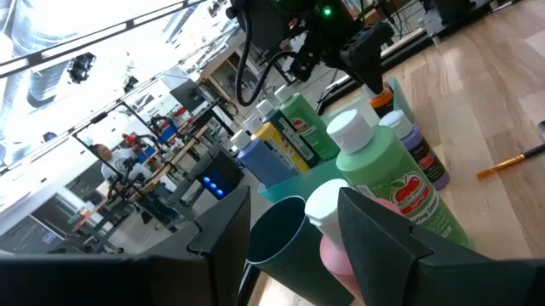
If someone viewed this photo upside down, would the green bottle at (295, 109) look higher than the dark cup at (278, 258) to them?
Options: yes | no
=> no
If a photographer sorted just the dark cup at (278, 258) and the pink bottle at (320, 208) into near and far layers, would the pink bottle at (320, 208) go in the foreground or the background?
Options: the foreground | the background
=> the foreground
